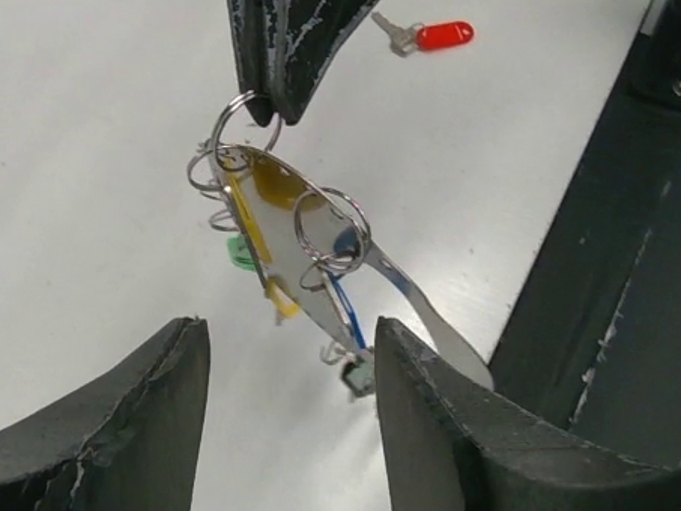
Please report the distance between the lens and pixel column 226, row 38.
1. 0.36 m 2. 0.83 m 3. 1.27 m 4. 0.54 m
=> 4
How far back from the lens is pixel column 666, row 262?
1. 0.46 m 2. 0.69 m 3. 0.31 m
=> 1
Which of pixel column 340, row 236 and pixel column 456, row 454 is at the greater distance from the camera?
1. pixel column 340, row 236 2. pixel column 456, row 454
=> 1
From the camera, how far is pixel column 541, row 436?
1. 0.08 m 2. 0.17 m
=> 1
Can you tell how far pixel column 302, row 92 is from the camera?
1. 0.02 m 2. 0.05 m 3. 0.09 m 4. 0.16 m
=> 4
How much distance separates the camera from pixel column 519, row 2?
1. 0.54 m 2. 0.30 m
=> 1
